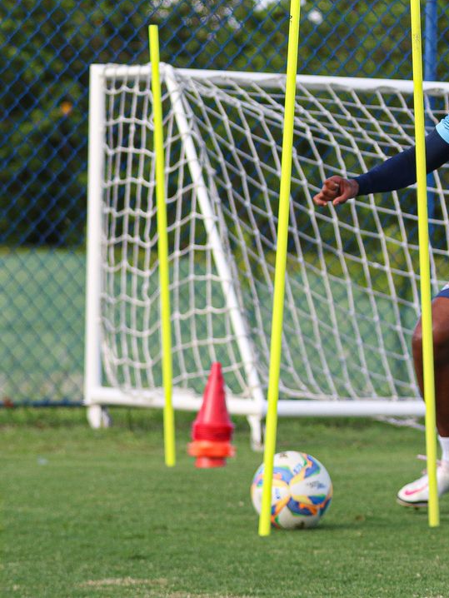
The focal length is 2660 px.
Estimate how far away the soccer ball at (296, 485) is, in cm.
964.8
